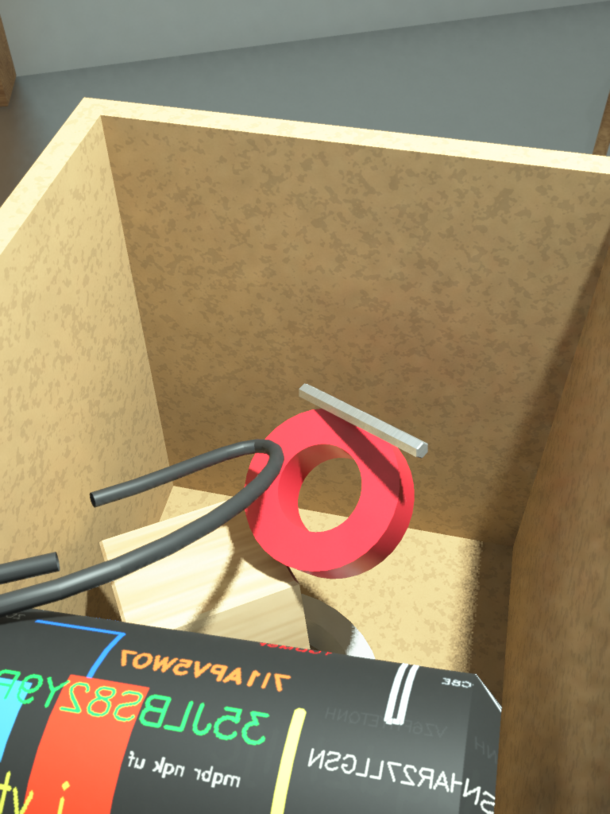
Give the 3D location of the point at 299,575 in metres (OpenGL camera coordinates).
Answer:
(-0.003, -0.083, -0.430)

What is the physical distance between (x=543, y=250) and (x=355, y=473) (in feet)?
0.52

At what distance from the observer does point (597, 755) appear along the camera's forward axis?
202mm

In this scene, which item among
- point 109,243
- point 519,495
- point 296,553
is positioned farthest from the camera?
point 519,495

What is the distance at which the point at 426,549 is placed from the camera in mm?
439

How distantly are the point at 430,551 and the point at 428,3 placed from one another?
8.578 ft

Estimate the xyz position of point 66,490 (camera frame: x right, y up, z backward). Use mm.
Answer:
(-90, -31, -327)

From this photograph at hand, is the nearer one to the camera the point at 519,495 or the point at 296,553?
the point at 296,553

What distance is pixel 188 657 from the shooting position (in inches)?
7.34

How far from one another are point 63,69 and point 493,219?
2537mm

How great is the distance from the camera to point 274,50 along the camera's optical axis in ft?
8.58

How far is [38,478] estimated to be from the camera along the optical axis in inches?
11.89

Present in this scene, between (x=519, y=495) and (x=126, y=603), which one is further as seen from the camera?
(x=519, y=495)

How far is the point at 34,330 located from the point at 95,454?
3.21 inches

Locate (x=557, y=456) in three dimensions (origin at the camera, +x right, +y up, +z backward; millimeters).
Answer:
(98, -19, -338)

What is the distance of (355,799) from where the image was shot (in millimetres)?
158

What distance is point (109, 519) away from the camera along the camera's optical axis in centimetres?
37.8

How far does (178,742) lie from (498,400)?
0.23m

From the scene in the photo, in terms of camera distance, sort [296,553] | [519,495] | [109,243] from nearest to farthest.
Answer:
[296,553]
[109,243]
[519,495]

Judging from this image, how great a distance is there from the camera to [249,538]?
335 millimetres

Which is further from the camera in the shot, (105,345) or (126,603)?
(105,345)

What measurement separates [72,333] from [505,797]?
23.7 centimetres

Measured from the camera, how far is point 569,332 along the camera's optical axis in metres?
0.33
